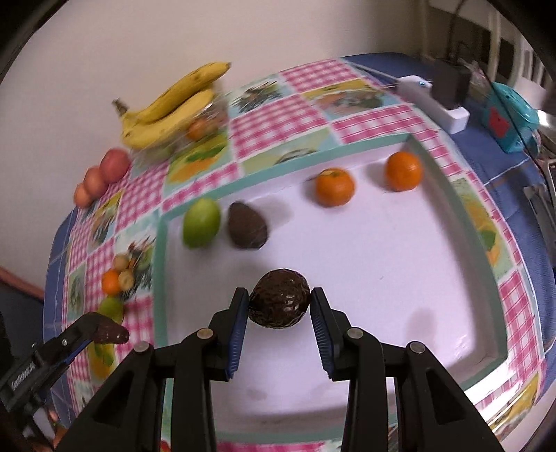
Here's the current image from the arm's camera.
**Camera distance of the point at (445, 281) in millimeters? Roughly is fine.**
134

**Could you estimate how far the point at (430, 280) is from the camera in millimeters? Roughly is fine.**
139

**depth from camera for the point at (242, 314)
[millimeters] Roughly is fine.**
95

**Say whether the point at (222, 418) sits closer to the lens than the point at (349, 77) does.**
Yes

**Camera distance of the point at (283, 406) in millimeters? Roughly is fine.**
135

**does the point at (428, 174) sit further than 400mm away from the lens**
No

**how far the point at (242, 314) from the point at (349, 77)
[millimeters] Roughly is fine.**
396

